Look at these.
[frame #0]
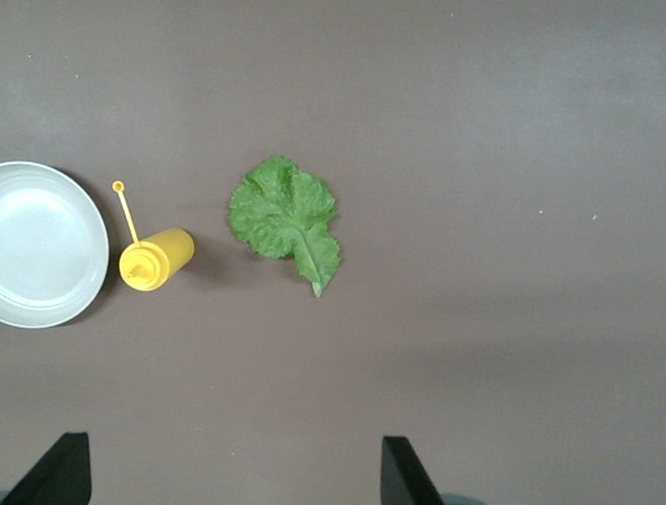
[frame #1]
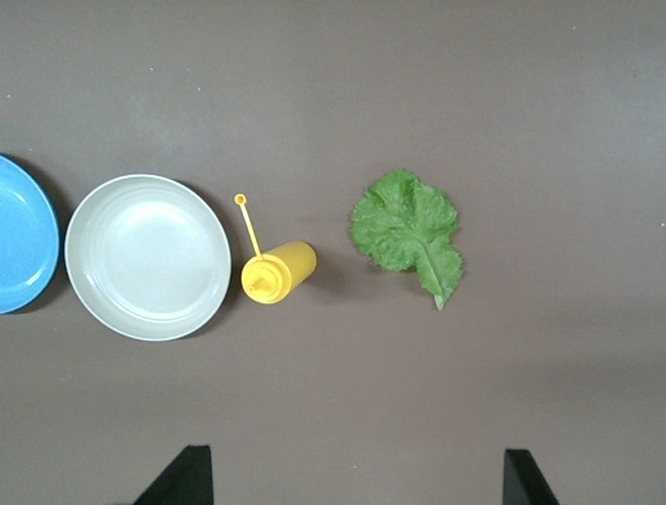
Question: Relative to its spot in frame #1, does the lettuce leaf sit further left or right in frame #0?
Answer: Left.

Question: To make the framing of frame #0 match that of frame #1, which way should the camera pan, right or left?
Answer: Left.

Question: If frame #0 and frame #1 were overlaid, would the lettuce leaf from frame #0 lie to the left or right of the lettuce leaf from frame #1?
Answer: Left.

